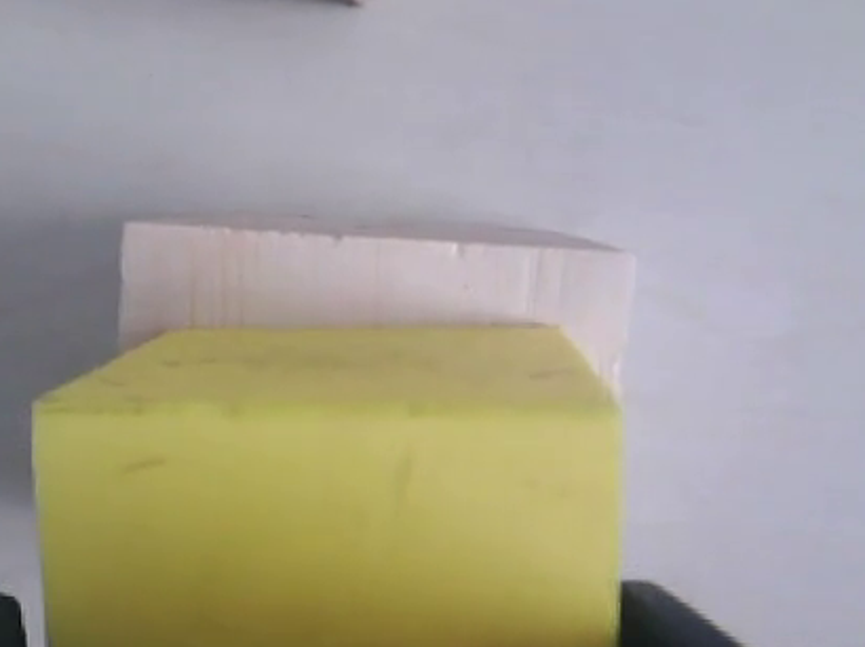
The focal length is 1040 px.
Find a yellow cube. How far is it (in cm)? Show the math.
Pixel: (332, 544)
Opposite edges: (49, 624), (617, 624)
Apparent size = 617 - 49 = 568 px
Actual size: about 5.5 cm
Depth = focal length * actual size / apparent size = 1040 * 5.5 / 568 = 10.1 cm
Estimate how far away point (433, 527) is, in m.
0.099
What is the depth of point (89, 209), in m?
0.250
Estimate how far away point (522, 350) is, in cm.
13.5
